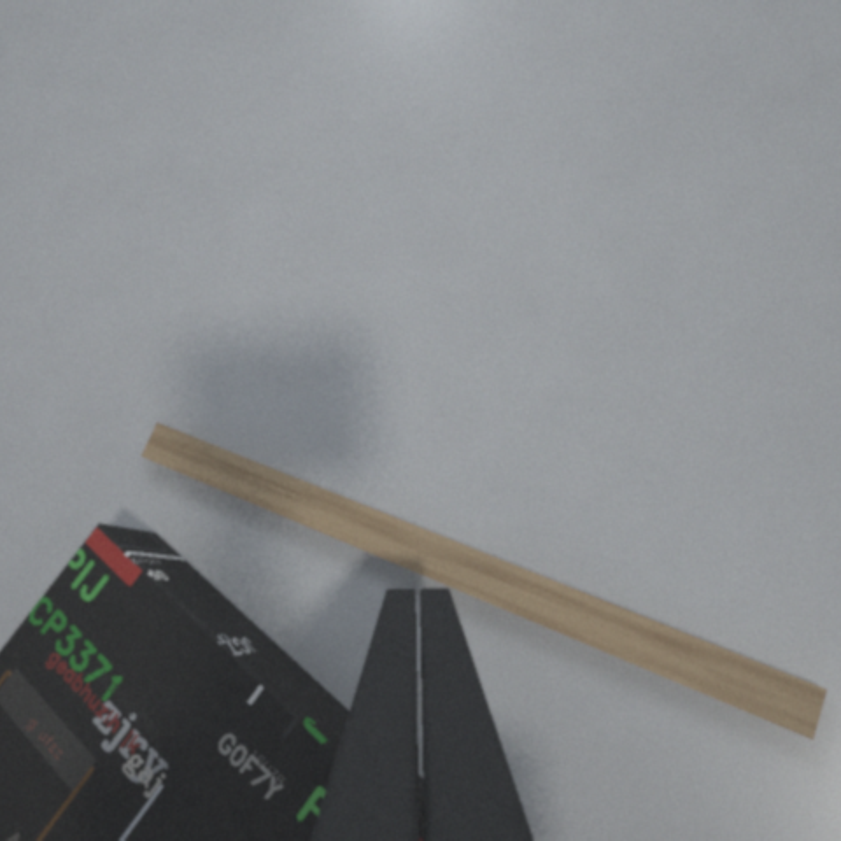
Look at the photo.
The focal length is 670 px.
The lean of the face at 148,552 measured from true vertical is 0°.
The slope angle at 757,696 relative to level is 0°.
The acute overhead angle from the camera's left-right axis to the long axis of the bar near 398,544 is 22°.
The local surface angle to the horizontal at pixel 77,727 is 0°.
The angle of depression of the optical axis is 70°.
